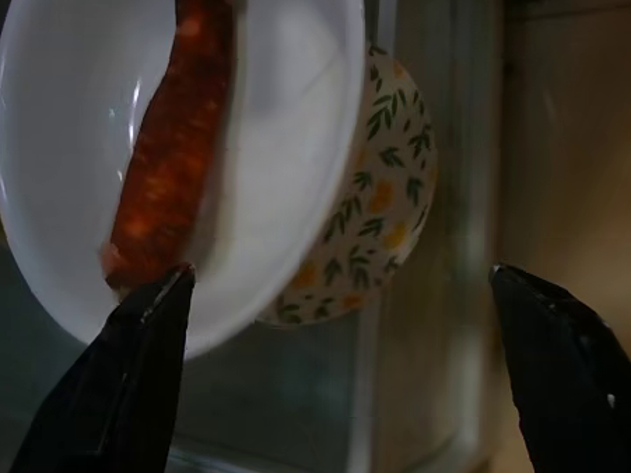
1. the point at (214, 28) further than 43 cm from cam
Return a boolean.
False
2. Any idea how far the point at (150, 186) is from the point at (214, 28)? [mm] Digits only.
56
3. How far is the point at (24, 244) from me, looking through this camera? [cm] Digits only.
19.0
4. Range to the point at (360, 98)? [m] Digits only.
0.137
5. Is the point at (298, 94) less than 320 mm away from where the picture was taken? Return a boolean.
True
